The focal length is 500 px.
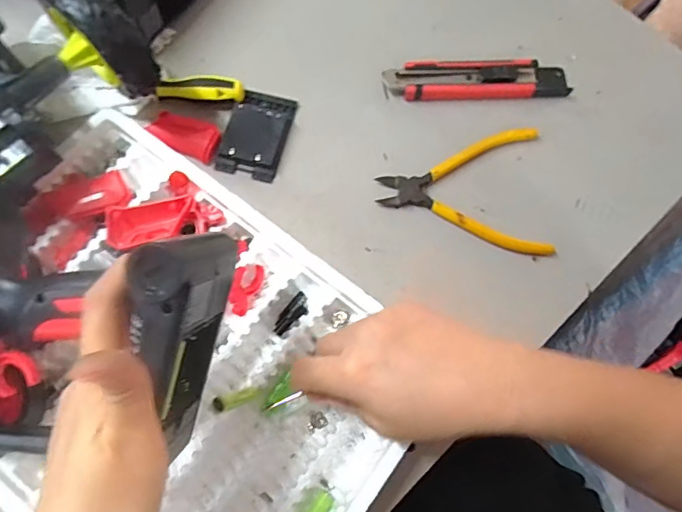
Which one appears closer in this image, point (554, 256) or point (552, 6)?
point (554, 256)

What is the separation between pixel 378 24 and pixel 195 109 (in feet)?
0.65

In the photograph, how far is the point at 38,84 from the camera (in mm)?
347

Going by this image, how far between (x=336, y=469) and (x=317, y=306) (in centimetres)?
11.7

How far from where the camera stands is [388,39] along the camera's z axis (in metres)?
0.48

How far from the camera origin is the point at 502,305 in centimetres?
40.9

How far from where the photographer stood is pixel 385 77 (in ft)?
1.52

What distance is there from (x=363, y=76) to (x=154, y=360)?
33.6 centimetres

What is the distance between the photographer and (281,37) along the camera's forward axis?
477mm

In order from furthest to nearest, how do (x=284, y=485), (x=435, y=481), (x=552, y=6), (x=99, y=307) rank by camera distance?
(x=552, y=6) > (x=435, y=481) > (x=284, y=485) > (x=99, y=307)

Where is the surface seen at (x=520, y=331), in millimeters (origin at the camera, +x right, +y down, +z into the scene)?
(145, 61, 402)

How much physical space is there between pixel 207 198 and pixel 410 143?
18.3 centimetres

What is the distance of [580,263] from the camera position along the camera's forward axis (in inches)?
16.47

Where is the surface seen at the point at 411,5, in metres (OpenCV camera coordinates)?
(0.070, -0.249, 0.496)

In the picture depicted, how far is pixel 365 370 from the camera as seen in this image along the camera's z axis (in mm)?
268

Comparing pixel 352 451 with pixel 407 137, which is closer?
pixel 352 451

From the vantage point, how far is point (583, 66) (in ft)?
1.55

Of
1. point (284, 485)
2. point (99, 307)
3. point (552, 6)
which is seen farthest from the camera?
point (552, 6)

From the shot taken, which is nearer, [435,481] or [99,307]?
[99,307]

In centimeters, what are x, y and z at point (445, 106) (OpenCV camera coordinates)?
(9.5, -13.6, 45.5)

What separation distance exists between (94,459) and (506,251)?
0.33 m

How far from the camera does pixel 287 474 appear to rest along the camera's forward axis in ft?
1.17

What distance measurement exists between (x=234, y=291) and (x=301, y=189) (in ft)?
0.37
